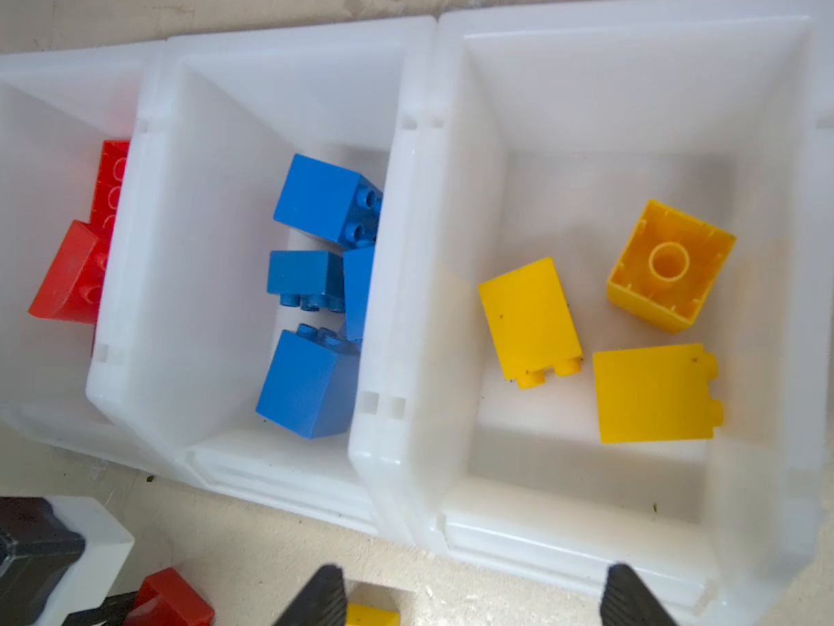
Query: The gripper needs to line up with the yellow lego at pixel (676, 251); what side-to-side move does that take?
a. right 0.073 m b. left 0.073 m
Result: a. right 0.073 m
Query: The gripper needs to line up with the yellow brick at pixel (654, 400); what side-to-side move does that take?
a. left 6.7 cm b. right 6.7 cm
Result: b. right 6.7 cm
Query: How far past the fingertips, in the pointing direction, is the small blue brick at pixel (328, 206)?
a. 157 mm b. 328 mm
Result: a. 157 mm
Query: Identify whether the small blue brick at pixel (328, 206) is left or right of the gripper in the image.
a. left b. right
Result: a. left
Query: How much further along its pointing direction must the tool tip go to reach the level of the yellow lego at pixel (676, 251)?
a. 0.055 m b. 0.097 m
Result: b. 0.097 m
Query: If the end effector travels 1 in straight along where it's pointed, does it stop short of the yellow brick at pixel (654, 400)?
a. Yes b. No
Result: a. Yes
